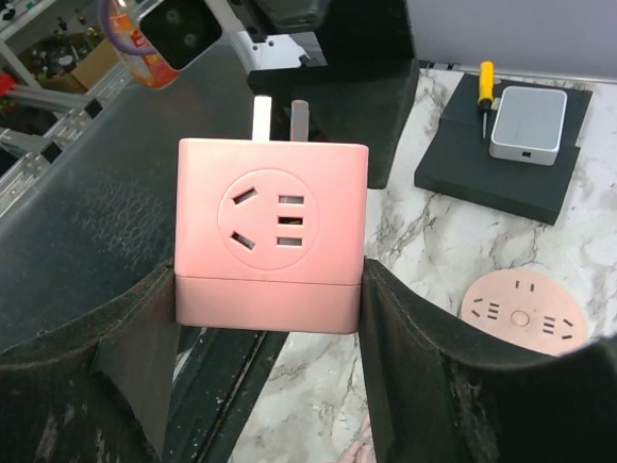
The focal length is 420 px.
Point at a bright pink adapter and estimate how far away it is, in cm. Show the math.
Location: (271, 215)
Opposite edges: (266, 329), (274, 141)
Size in the image = √((274 − 266)² + (329 − 141)²) = 188 px
Real size ≈ 5.7 cm
Distance = focal length × real size ÷ size in the image = 420 × 5.7 ÷ 188 = 12.7 cm
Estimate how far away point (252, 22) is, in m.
0.233
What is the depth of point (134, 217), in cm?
60.1
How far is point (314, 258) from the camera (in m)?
0.127
